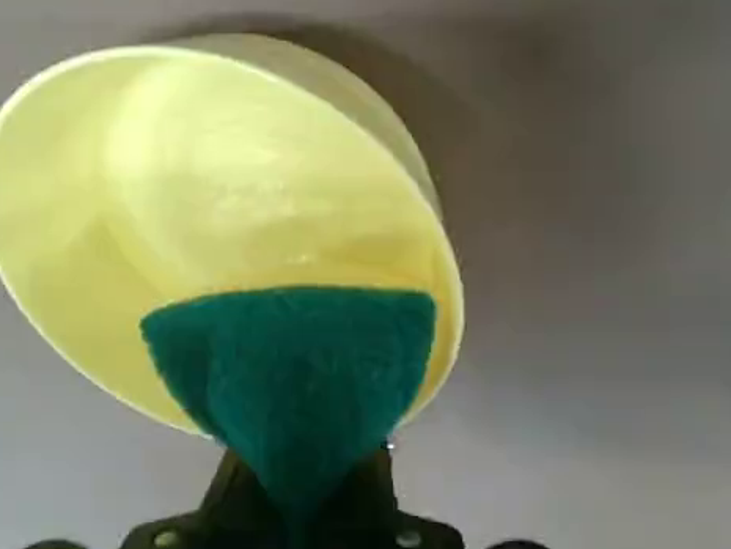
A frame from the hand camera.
> So how far is the small round yellow dish at [194, 192] from the surface at [235, 427]?
A: 3.1 in
B: 4.4 in
A
> From the camera, how far is the surface at [524, 414]?
A: 15.7 in
B: 8.4 in
B
> Judging from the image, how far is the sponge at [288, 372] from the surface at [148, 372]?
A: 1.9 in
B: 2.9 in
B
> I need to know: is the sponge at [288, 372] over 8.7 in from the camera?
A: Yes
B: No
B
> Between the surface at [235, 427] and the surface at [280, 21], how much farther out is the latter?
A: 0.1 in
B: 0.9 in
C: 0.5 in
D: 0.2 in
B
> Pick the nearer of the surface at [2, 469] and the surface at [131, 258].
A: the surface at [2, 469]
B: the surface at [131, 258]
B
